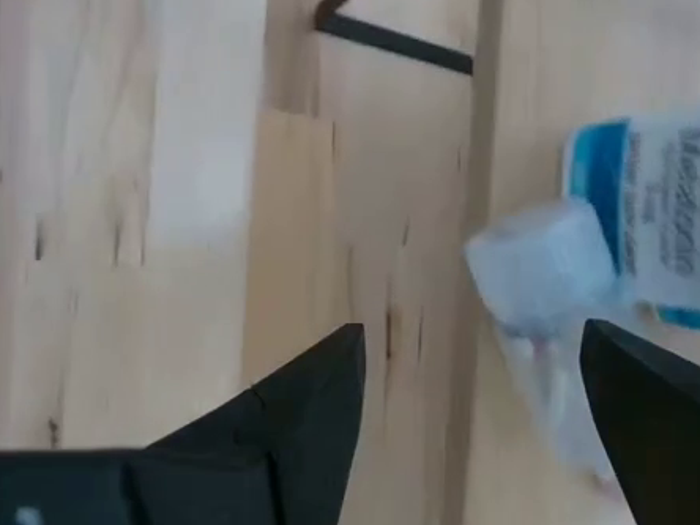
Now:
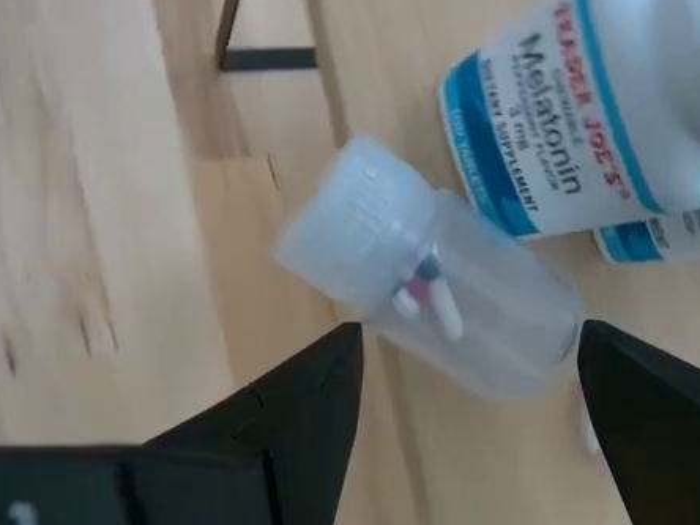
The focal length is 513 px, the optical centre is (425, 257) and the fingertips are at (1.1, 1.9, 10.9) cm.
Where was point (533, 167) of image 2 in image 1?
[649, 239]
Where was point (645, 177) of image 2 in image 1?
out of view
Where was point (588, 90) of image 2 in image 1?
out of view
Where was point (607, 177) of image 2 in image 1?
out of view
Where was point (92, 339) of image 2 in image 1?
[122, 246]
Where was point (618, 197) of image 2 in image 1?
out of view
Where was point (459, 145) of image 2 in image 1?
[573, 193]
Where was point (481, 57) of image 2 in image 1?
[630, 129]
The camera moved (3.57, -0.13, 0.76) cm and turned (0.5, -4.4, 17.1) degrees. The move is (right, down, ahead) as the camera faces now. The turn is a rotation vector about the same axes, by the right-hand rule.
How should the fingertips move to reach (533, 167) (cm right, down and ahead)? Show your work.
Match in image 1: (649, 239)
Lens distortion: small
Corrected for the turn = (649, 239) rotated by (-0.5, 4.4, -17.1) degrees = (682, 169)
Shift in x = 682 - 533 = 149 px
Pixels from centre = 682 - 425 = 257 px
Depth = (focal length · move right - pixels from centre · move ahead) / shift = (513 · 3.57 - 257 · 0.76) / 149 = (1831.41 - 195.32) / 149 = 1636.09 / 149 = 11.0 cm
Right of the camera = (x - centre x) · depth / focal length = (533 - 425) · 11.0 / 513 = 2.3 cm
Down from the camera = (y - centre y) · depth / focal length = (167 - 257) · 11.0 / 513 = -1.9 cm
Offset = (right, down, depth) - fingertips = (2.3, -1.9, 11.0) - (1.1, 1.9, 10.9) = (1.2, -3.8, 0.1) cm
If I closed now, would that point be between the fingertips? no
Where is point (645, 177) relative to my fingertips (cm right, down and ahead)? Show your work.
Match in image 1: out of view, so can't triangulate
Depth by eye ≈ 9.2 cm
Right of the camera = (x - centre x) · depth / focal length = (645 - 425) · 9.2 / 513 = 3.9 cm
Down from the camera = (y - centre y) · depth / focal length = (177 - 257) · 9.2 / 513 = -1.4 cm
Offset = (right, down, depth) - fingertips = (3.9, -1.4, 9.2) - (1.1, 1.9, 10.9) = (2.8, -3.3, -1.7) cm
If I closed now, would that point be between the fingertips? no
